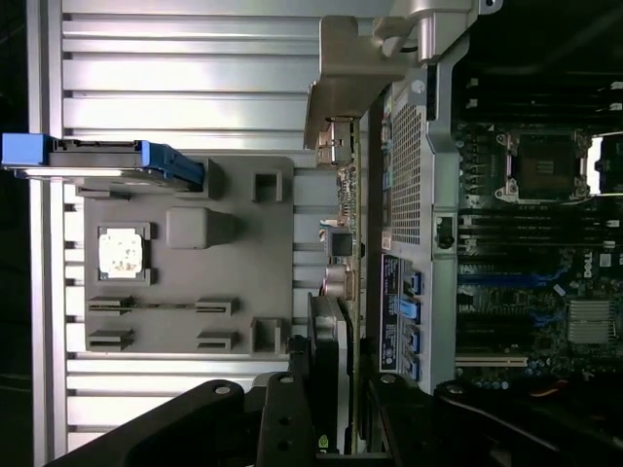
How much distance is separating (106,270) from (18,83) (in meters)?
1.195

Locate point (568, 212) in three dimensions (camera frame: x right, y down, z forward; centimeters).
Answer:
(26.3, -2.6, 38.6)

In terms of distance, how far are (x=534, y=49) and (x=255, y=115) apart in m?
0.265

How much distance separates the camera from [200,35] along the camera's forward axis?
15.61 inches

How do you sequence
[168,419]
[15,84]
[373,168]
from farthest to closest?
[15,84], [373,168], [168,419]

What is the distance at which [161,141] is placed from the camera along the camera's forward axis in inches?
15.78

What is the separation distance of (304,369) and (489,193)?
33.2 cm

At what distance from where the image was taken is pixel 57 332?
40.6 cm

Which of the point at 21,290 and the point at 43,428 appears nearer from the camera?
the point at 43,428

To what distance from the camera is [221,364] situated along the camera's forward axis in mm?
408

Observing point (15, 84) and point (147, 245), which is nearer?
point (147, 245)

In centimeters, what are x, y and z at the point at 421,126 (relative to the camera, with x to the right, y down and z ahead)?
(7.5, -7.5, 25.8)

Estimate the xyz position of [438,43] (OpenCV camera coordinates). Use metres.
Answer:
(0.080, -0.122, 0.238)

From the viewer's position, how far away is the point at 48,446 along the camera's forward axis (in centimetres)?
41.3

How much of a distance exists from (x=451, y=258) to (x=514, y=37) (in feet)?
0.653

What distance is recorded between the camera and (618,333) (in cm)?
39.2

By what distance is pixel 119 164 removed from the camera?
0.816ft

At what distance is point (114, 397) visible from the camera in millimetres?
409

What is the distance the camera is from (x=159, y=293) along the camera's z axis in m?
0.398

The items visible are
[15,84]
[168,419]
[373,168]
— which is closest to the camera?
[168,419]

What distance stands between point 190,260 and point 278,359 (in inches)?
5.52

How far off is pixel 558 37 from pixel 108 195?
1.343 ft
